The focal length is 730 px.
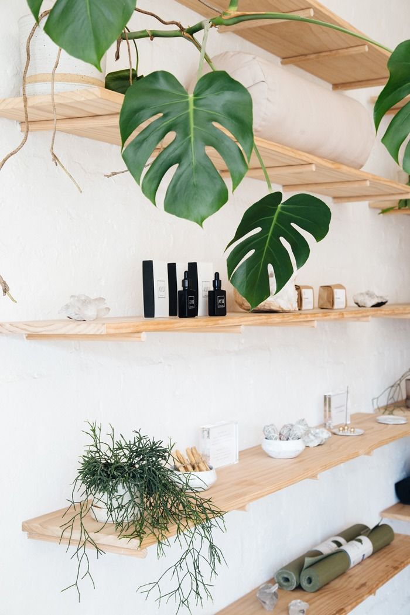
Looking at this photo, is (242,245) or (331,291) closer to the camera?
(242,245)

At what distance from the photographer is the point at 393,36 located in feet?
10.6

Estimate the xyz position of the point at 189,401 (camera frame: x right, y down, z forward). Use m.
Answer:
(-0.04, 0.26, 2.01)

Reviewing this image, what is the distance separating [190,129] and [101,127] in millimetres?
474

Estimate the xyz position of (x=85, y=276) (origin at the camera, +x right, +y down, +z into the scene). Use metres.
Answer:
(-0.27, -0.07, 1.66)

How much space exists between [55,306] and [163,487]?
447 mm

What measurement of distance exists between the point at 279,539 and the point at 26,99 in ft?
5.54

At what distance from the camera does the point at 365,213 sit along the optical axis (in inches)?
119

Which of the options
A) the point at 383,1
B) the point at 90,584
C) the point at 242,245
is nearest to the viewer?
the point at 242,245

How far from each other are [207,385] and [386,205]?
4.65 feet

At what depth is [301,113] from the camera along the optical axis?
2020 mm

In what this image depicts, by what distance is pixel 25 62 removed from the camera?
4.59 feet

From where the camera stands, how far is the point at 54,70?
49.6 inches

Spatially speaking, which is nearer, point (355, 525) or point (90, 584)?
point (90, 584)

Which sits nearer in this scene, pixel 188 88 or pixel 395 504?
pixel 188 88

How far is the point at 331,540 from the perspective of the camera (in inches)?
102

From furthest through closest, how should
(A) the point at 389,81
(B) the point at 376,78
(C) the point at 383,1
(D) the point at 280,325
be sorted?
(C) the point at 383,1
(B) the point at 376,78
(D) the point at 280,325
(A) the point at 389,81

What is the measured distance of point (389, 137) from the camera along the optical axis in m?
1.12

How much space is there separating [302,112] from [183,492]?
1101 mm

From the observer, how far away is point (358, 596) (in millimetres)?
2318

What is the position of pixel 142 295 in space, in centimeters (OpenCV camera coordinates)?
(-16, -3, 182)

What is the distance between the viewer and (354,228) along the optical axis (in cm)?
294

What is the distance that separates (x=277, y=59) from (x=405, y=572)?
86.9 inches
